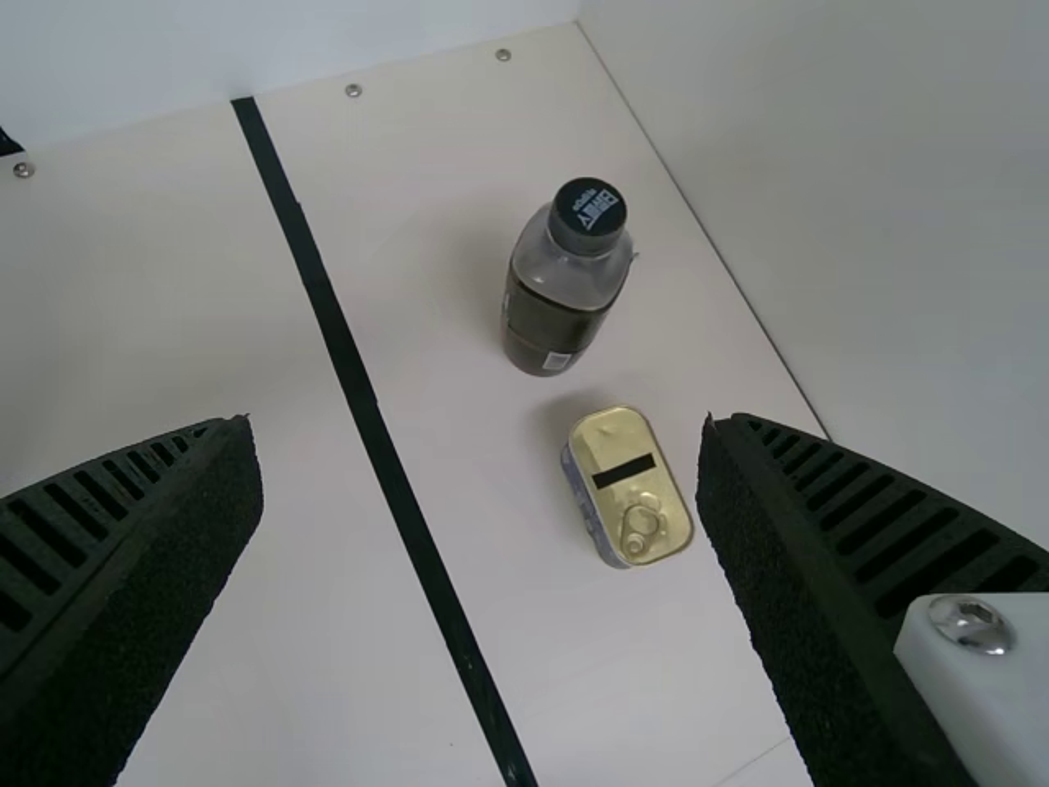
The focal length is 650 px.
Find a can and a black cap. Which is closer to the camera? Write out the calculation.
Can: pixel (635, 512), depth ≈ 40.2 cm
Black cap: pixel (587, 212), depth ≈ 33.2 cm
Comparison: 33.2 < 40.2
Answer: black cap
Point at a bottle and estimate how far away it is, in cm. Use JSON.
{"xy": [574, 253], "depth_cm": 34.0}
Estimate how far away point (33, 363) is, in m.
0.431
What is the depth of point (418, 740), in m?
0.382
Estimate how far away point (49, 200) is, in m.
0.475
